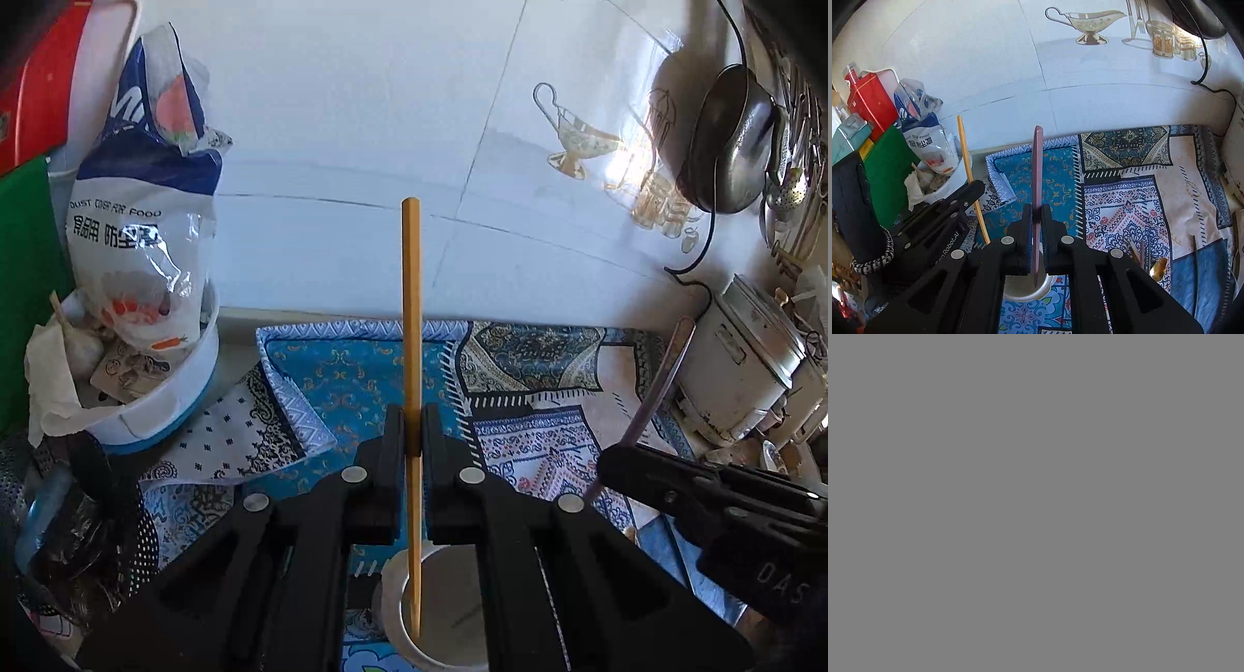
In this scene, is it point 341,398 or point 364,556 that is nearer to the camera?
point 364,556

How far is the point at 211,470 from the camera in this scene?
0.20m

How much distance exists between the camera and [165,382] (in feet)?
0.53

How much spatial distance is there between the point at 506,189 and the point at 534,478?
0.29 m

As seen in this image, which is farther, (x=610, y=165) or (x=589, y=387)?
(x=589, y=387)

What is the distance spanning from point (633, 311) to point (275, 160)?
52.4 cm

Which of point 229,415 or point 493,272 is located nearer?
point 229,415

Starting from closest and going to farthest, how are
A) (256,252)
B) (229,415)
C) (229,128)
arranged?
1. (229,128)
2. (229,415)
3. (256,252)

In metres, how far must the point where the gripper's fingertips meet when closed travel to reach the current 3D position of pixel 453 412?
0.22

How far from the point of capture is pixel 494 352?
0.40m

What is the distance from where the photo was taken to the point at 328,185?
0.25 m

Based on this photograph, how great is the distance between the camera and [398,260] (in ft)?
1.02

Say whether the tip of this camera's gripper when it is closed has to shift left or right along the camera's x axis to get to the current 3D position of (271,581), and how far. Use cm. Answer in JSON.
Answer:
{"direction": "left", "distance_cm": 3.2}

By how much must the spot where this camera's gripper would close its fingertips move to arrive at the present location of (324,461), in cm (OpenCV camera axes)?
(-8.0, 8.0, 12.9)

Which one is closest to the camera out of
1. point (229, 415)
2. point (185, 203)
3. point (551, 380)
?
point (185, 203)

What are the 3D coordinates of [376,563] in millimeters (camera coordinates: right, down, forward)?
(-30, 181, 202)

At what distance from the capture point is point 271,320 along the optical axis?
31.6 centimetres

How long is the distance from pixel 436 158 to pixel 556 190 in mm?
129

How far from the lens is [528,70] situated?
7.58 inches

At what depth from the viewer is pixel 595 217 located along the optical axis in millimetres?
305

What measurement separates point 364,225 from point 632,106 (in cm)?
31.7

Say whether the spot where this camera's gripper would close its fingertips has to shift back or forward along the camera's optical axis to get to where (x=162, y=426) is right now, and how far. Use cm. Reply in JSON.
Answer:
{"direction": "forward", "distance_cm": 2.3}

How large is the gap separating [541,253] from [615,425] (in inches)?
10.51

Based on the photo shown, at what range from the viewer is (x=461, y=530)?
0.07 metres

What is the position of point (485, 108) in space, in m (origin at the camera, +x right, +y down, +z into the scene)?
(0.060, -0.192, 0.219)

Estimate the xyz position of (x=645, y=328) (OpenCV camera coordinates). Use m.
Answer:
(0.413, -0.009, 0.461)

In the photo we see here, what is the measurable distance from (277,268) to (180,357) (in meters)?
0.14
